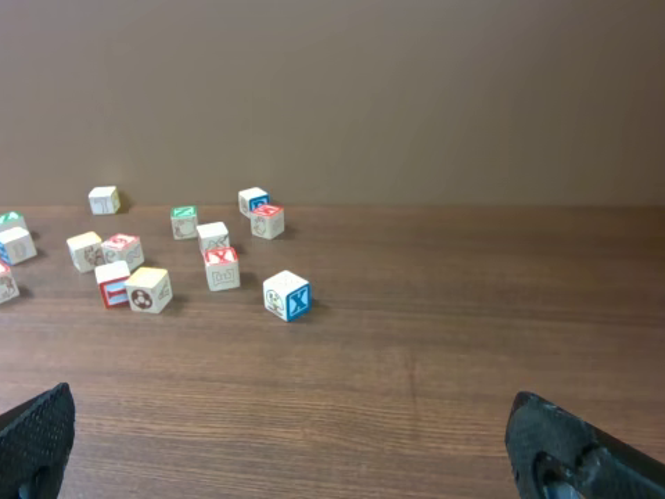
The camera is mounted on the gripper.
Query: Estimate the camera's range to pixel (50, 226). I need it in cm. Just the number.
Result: 56.6
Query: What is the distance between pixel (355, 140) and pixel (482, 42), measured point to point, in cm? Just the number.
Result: 18.3
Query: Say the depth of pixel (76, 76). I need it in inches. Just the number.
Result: 21.4
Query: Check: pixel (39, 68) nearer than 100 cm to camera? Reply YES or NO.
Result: YES.
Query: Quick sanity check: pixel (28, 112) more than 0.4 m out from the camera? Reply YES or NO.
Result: YES.
